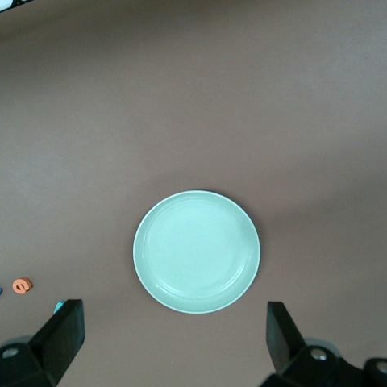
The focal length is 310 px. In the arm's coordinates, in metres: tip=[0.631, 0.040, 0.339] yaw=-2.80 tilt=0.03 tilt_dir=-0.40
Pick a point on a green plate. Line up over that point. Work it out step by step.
Green plate: pixel (196, 251)
Spot straight below the gripper: (195, 212)
Offset right in the image ≈ 0.003 m
Offset up in the image ≈ -0.064 m
Image right, in the arm's axes = (cos(yaw), sin(yaw)) = (cos(-2.80), sin(-2.80)) = (-0.942, -0.335)
Image up, in the arm's axes = (-sin(yaw), cos(yaw)) = (0.335, -0.942)
Move = offset right × image right + offset up × image up = 0.003 × (-0.942, -0.335) + (-0.064) × (0.335, -0.942) = (-0.024, 0.059) m
Target = tip + move = (0.631, 0.040) + (-0.024, 0.059) = (0.607, 0.099) m
Length of the move = √((-0.024)² + 0.059²) = 0.064 m
Lined up already (within 0.02 m)? 0.064 ≥ 0.02, so no
